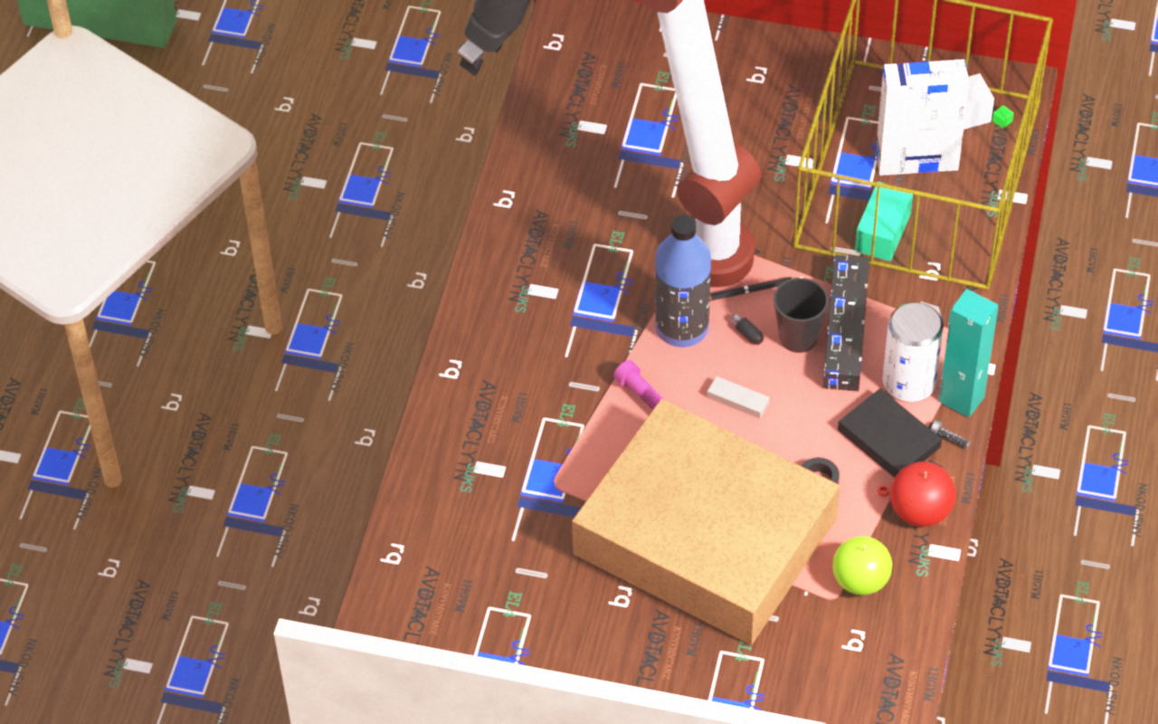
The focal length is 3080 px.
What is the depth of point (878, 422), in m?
3.737
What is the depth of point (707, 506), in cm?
360.7
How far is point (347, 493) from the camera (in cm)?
484.9
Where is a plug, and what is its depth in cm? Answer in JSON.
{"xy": [747, 329], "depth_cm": 382.6}
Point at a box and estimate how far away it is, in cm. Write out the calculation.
Position in the image: (888, 433)
Edges: (856, 407), (922, 461)
Apparent size = √((922 - 856)² + (461 - 407)²) = 85 px
Real size ≈ 10.7 cm
Distance from the camera = focal length × real size / apparent size = 3080 × 10.7 / 85 = 387.7 cm
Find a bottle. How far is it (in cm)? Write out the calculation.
Position in the image: (682, 285)
Edges: (656, 280), (710, 281)
Apparent size = √((710 - 656)² + (281 - 280)²) = 54 px
Real size ≈ 6.5 cm
Distance from the camera = focal length × real size / apparent size = 3080 × 6.5 / 54 = 370.7 cm
